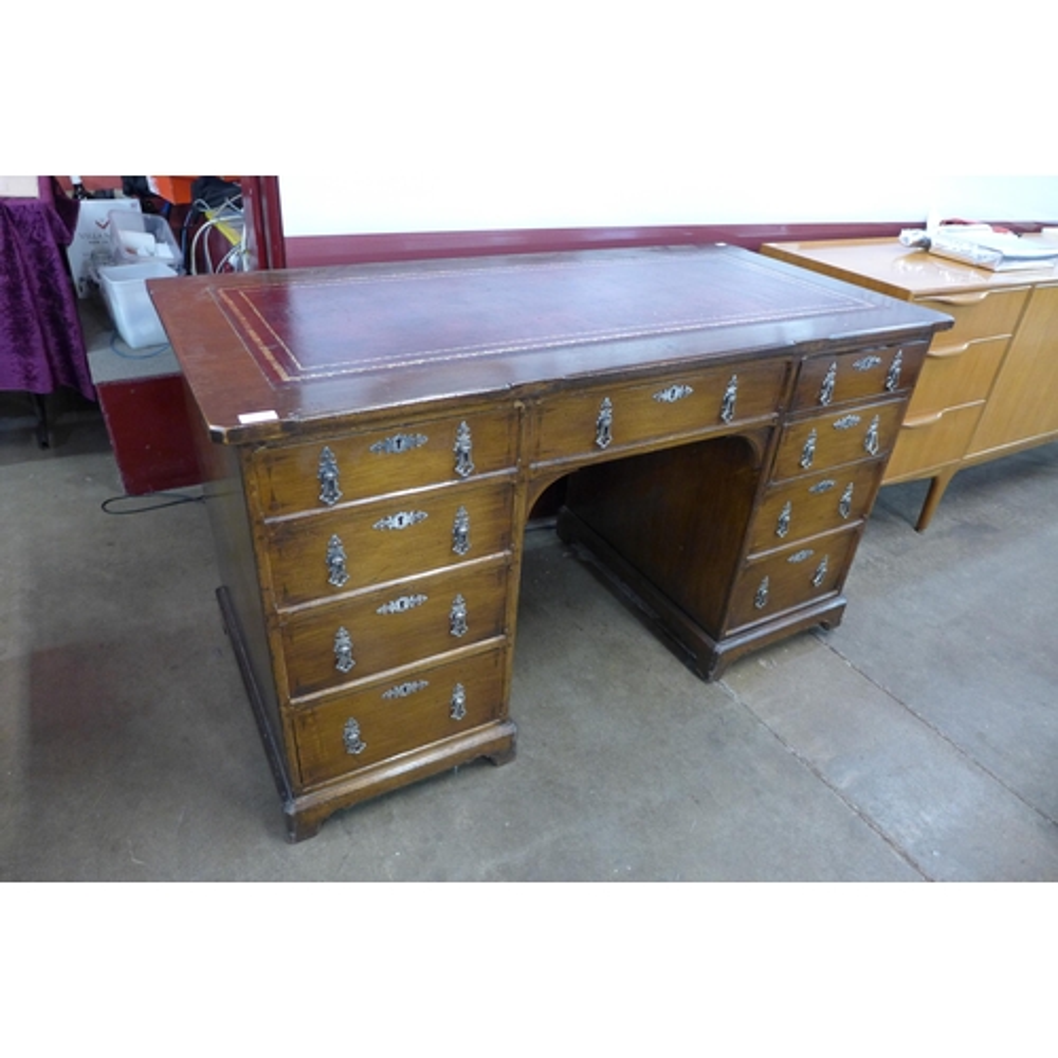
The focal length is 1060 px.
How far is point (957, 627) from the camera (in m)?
2.81
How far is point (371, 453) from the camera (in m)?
1.70
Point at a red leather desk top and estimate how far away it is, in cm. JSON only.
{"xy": [485, 329], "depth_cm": 193.7}
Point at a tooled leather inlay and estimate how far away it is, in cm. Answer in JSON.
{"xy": [506, 309], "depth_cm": 204.0}
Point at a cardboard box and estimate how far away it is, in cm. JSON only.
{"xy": [94, 242], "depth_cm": 346.4}
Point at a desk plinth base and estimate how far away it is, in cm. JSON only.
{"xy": [362, 779], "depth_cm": 209.0}
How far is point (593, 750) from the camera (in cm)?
232.8
